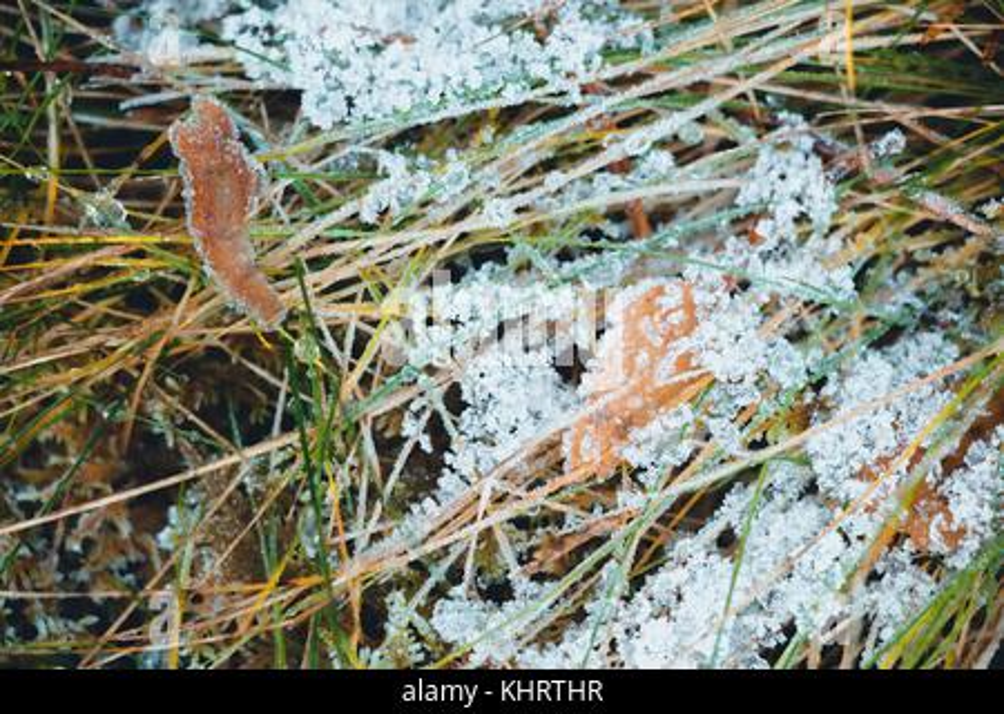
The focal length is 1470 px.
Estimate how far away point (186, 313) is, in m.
0.272
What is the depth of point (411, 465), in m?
0.277
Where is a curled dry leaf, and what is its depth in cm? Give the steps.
Position in the image: (224, 206)
Endpoints: (195, 99), (264, 324)
Span in pixels = √((264 − 195)² + (324 − 99)²) = 235 px
Real span ≈ 4.1 cm
Distance = focal length × real span ÷ span in pixels = 1470 × 4.1 ÷ 235 = 25.6 cm
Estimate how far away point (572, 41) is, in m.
0.266
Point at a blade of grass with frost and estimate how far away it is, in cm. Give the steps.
Position in the image: (739, 563)
Endpoints: (712, 668), (764, 465)
Span in pixels = √((764 − 712)² + (668 − 465)²) = 210 px
Real span ≈ 3.6 cm
Distance = focal length × real span ÷ span in pixels = 1470 × 3.6 ÷ 210 = 25.2 cm
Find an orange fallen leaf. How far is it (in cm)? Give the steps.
Position in the image: (634, 378)
Endpoints: (585, 471), (683, 284)
Span in pixels = √((683 − 585)² + (471 − 284)²) = 211 px
Real span ≈ 3.8 cm
Distance = focal length × real span ÷ span in pixels = 1470 × 3.8 ÷ 211 = 26.5 cm
